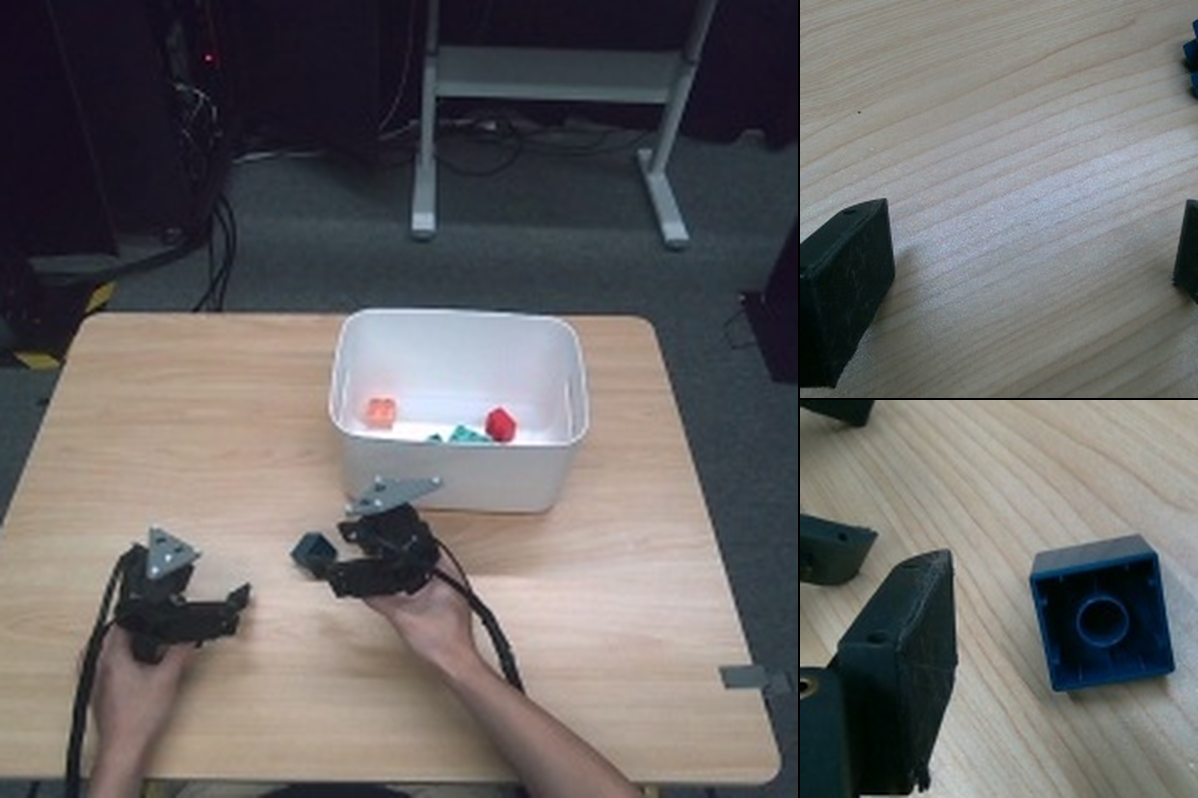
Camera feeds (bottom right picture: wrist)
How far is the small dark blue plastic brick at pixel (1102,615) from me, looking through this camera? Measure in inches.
5 in

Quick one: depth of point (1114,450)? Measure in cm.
19 cm

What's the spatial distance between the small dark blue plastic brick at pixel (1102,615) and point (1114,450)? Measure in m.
0.08 m

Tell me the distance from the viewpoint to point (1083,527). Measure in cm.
17 cm

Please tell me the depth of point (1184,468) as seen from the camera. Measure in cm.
18 cm

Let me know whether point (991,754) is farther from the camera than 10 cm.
yes

